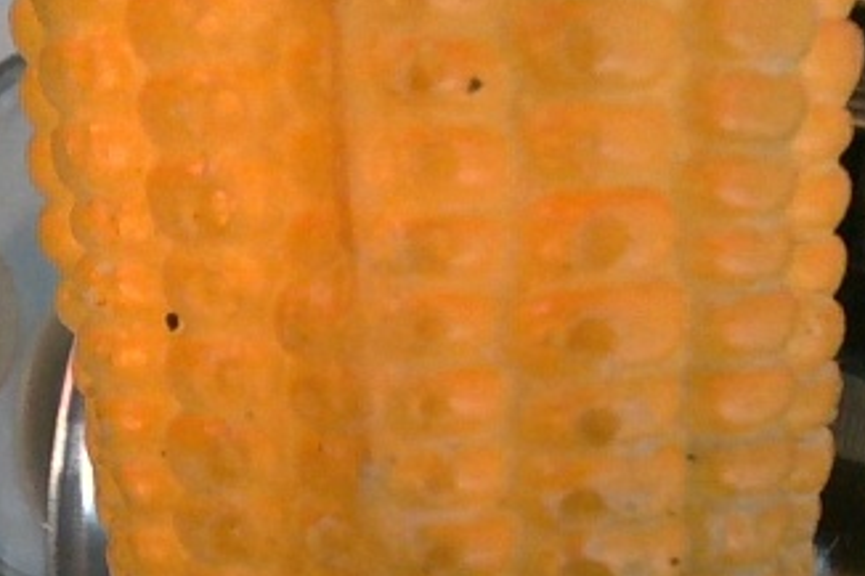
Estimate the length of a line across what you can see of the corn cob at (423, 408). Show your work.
Physical size ≈ 4.5 cm
Edges: (88, 408), (837, 408)
Apparent size = 837 − 88 = 749 px
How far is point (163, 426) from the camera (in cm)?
6.1
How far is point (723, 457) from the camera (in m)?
0.059
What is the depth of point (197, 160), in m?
0.057
